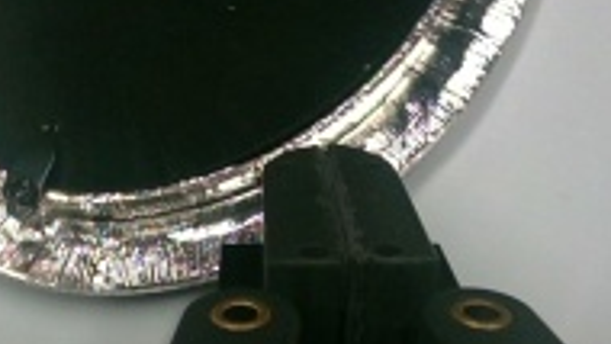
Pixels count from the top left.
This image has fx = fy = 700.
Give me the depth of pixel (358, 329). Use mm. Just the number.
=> 78
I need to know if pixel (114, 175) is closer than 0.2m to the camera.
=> Yes.
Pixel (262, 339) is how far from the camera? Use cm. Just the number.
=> 6.9
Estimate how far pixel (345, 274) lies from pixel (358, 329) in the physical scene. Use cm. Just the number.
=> 0.7
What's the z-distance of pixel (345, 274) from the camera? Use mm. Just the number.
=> 77
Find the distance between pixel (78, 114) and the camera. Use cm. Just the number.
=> 10.9
